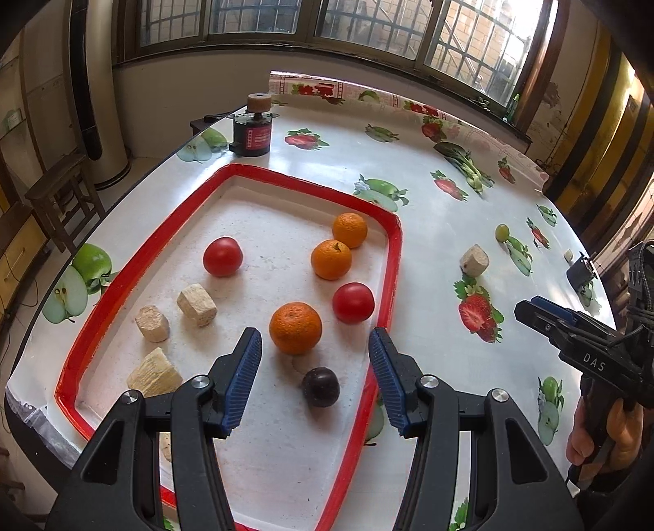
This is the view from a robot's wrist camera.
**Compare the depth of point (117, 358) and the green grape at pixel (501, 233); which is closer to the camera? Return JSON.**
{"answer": "point (117, 358)"}

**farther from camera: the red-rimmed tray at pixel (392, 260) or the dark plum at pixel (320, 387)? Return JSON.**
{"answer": "red-rimmed tray"}

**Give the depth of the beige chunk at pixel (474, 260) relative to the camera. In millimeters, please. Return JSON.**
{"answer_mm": 242}

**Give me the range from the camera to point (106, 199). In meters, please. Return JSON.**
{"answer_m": 1.243}

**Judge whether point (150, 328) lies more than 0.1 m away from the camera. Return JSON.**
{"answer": true}

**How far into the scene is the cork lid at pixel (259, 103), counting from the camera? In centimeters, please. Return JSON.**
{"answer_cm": 28.0}

